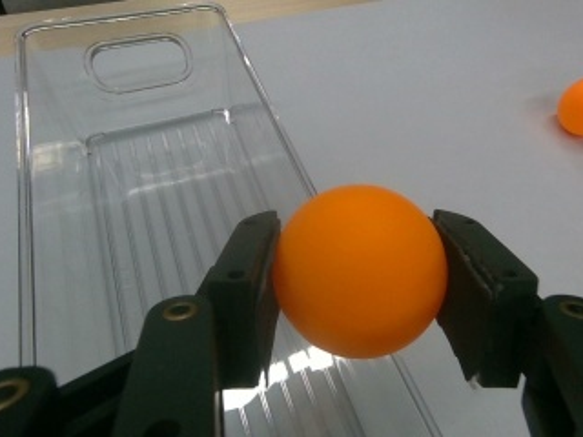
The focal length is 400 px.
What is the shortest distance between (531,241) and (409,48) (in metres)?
0.192

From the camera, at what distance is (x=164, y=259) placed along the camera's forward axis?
0.702 ft

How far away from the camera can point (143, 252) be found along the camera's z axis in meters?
0.216

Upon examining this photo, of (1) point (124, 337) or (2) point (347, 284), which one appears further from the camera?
(1) point (124, 337)

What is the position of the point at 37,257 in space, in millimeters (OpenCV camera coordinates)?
(-132, 20, 213)

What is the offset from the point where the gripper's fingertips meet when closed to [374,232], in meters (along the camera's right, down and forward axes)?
(-0.002, -0.005, -0.041)

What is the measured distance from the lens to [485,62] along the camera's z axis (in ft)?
1.050

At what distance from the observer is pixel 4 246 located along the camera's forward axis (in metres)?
0.220

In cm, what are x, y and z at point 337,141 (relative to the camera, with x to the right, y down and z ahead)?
(3.2, -5.2, 26.6)

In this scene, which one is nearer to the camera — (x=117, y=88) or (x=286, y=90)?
(x=117, y=88)

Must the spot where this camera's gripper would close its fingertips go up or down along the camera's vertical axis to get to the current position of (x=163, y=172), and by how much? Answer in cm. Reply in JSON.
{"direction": "up", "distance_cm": 3.6}

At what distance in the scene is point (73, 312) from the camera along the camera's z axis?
0.198 meters

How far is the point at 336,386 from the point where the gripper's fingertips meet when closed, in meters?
0.096

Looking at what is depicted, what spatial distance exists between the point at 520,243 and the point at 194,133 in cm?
21.4

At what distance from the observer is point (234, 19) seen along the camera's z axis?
35.3 centimetres

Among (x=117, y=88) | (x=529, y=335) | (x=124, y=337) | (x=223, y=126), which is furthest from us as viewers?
(x=223, y=126)

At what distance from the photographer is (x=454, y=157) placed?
261mm

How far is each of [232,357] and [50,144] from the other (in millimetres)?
237

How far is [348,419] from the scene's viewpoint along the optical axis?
17.1cm

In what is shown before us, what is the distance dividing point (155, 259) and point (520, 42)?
352 mm

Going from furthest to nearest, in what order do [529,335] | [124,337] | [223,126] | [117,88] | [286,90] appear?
[286,90] → [223,126] → [117,88] → [124,337] → [529,335]

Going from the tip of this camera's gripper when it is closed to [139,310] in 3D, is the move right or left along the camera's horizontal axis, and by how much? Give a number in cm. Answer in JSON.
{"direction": "left", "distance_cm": 9.1}

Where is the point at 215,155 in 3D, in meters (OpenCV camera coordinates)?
(-0.047, -0.040, 0.254)

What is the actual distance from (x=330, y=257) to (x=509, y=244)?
0.635ft

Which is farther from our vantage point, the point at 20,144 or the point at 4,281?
the point at 4,281

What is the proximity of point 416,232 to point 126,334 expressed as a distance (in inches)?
6.49

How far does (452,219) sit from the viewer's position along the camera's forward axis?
83 mm
